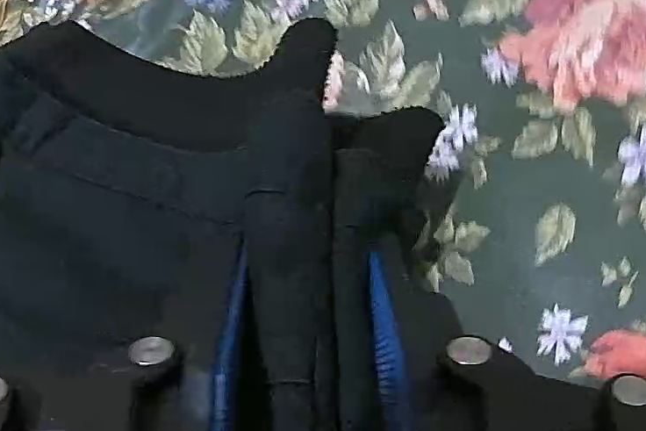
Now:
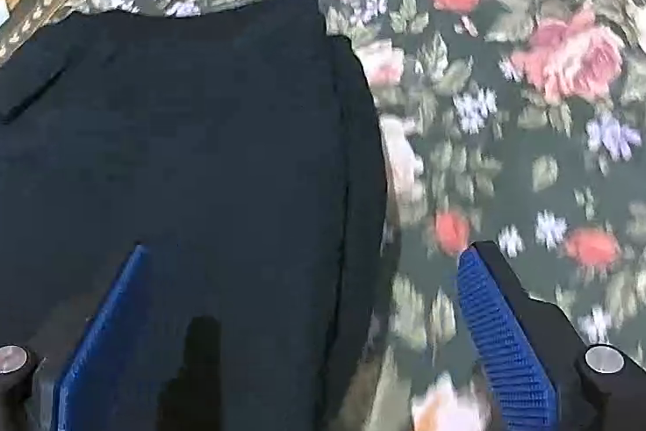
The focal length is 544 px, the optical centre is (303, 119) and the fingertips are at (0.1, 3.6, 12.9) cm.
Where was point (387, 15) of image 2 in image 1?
[321, 2]
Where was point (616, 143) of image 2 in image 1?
out of view
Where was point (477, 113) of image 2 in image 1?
[447, 146]
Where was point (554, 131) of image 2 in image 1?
[569, 158]
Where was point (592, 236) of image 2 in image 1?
[627, 338]
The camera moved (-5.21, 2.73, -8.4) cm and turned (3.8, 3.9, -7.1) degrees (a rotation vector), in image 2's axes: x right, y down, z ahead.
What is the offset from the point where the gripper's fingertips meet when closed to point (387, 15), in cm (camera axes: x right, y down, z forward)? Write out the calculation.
Same point in image 1: (321, 2)
Lens distortion: small
With the camera's turn undone = (321, 2) rotated by (-3.8, -3.9, 7.1) degrees = (296, 40)
Shift in x = 296 - 387 = -91 px
Pixels from centre = 296 - 303 = -7 px
Depth = (focal length * move right - pixels from centre * move ahead) / shift = (544 * (-5.21) - (-7) * (-8.4)) / (-91) = (-2834.24 - 58.8) / (-91) = -2893.04 / (-91) = 31.8 cm
Right of the camera: about 5.1 cm
Down from the camera: about -6.2 cm
Offset = (right, down, depth) - fingertips = (5.1, -6.2, 31.8) - (0.1, 3.6, 12.9) = (5.0, -9.8, 18.9) cm
Between the fingers? no
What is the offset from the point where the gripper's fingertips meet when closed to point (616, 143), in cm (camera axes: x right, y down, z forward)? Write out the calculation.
Same point in image 1: out of view, so can't triangulate
Depth: about 22.6 cm
Right of the camera: about 14.8 cm
Down from the camera: about 1.1 cm
Offset = (right, down, depth) - fingertips = (14.8, 1.1, 22.6) - (0.1, 3.6, 12.9) = (14.7, -2.5, 9.7) cm
Between the fingers? no
